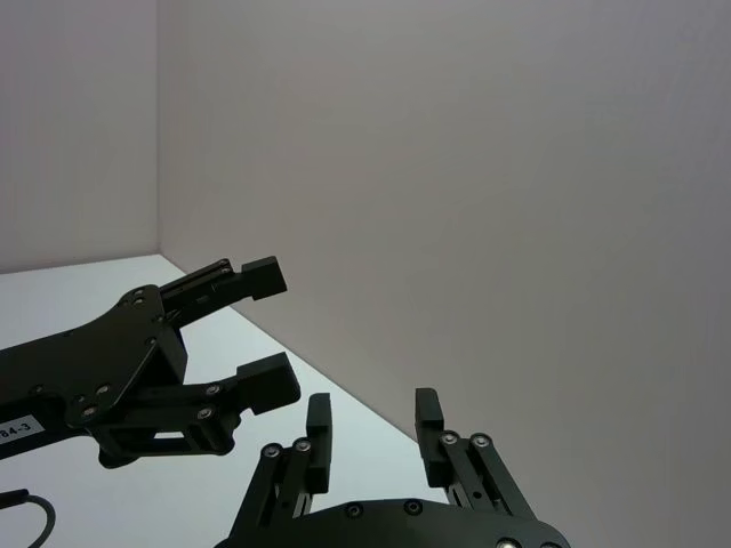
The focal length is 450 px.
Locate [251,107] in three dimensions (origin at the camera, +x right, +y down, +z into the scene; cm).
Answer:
(-15.7, -23.8, 64.0)

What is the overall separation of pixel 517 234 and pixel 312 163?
0.936 ft

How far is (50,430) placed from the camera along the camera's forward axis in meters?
0.168

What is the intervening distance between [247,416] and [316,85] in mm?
402

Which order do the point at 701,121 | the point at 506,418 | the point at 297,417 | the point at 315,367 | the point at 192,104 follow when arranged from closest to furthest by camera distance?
the point at 701,121 → the point at 506,418 → the point at 297,417 → the point at 315,367 → the point at 192,104

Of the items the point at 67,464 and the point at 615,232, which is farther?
the point at 67,464

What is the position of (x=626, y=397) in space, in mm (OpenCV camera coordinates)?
(207, 97, 348)

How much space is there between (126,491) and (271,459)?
1.303ft

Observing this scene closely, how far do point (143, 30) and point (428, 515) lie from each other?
949mm

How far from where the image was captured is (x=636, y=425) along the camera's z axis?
34.6 cm

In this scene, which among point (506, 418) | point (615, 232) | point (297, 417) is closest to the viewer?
point (615, 232)

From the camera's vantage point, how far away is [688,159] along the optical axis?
296mm

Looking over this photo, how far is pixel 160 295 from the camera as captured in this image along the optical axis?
0.696 feet

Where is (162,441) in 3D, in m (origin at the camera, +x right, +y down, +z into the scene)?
(-0.069, 0.058, 0.156)

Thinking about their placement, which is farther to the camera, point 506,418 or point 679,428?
point 506,418

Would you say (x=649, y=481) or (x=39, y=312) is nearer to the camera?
(x=649, y=481)

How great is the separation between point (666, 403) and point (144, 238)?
0.938 meters

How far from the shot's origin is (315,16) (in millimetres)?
514

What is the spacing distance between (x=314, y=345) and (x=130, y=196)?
0.547 meters

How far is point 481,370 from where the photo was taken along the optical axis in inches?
17.23

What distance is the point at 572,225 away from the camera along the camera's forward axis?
35.5 centimetres

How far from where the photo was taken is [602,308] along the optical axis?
35.0cm

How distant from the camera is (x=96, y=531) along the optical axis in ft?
1.309
